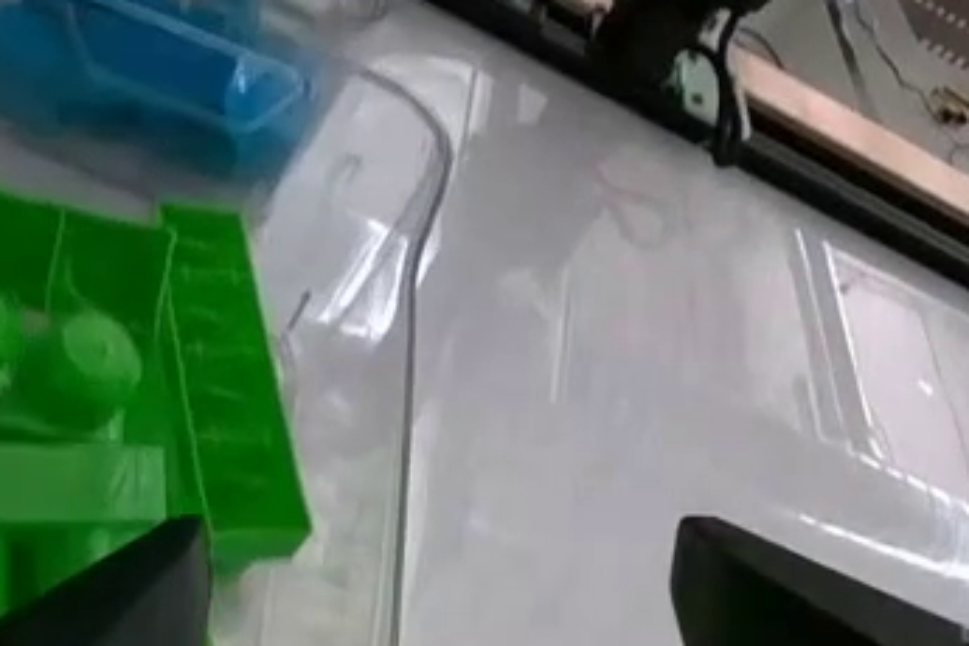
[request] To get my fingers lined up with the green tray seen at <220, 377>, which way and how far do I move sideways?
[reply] left 5 centimeters
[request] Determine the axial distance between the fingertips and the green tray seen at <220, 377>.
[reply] about 16 centimeters
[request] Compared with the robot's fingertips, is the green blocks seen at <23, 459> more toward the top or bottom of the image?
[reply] top
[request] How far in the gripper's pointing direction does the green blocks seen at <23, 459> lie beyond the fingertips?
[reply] about 9 centimeters
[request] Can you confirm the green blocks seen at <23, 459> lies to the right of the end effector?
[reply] no
